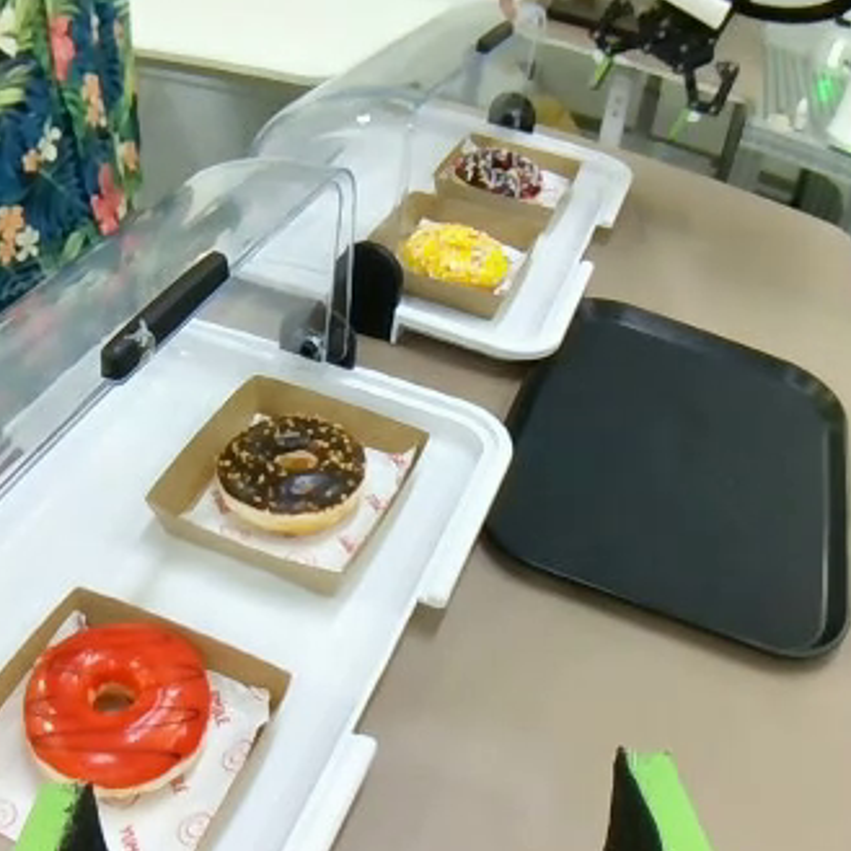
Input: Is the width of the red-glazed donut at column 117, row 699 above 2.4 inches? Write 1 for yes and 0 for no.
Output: 1
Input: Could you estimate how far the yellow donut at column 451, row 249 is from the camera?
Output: 30.7 inches
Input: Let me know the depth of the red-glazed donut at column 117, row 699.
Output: 18.1 inches
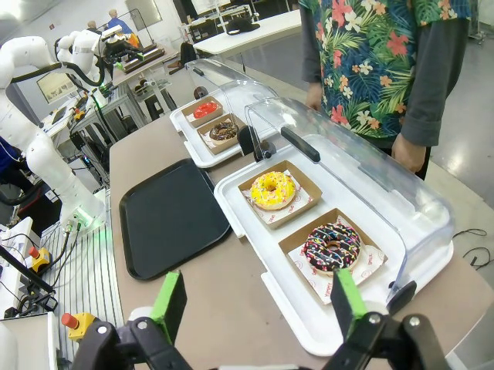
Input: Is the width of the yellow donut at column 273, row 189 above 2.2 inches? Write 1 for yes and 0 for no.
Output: 1
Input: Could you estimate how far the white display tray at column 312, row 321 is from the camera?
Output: 15.1 inches
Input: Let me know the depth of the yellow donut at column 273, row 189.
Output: 23.0 inches
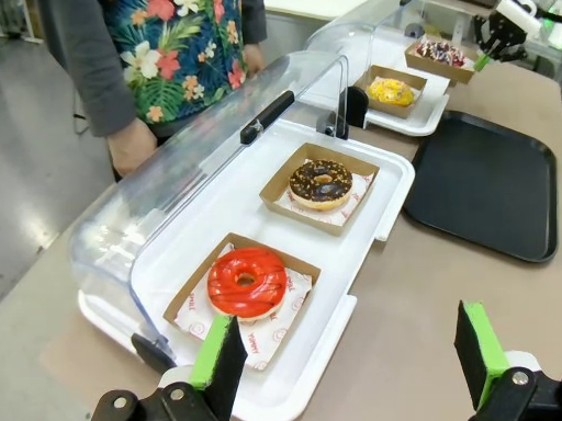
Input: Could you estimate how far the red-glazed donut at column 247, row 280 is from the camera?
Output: 18.0 inches
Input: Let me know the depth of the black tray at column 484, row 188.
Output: 25.4 inches
